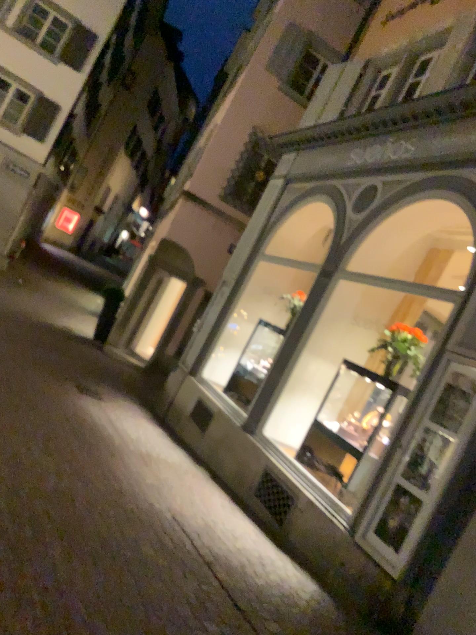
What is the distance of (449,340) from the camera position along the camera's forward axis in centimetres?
408

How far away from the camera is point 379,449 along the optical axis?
454 cm

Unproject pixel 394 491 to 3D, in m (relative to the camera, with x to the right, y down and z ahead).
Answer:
(1.16, 1.34, 3.96)

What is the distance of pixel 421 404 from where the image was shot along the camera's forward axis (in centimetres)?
406

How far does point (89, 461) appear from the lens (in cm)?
447

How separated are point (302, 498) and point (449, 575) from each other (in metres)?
1.52

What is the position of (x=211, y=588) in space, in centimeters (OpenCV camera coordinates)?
(-16, 165, 318)

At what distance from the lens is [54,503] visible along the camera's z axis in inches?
131

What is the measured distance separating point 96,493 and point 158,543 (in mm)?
637

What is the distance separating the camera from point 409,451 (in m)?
3.96

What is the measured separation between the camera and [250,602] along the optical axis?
10.5 feet

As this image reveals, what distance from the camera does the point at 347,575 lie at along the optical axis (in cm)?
388

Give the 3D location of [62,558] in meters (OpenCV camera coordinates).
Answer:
(-0.89, 1.25, 2.70)

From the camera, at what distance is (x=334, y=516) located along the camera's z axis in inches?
171
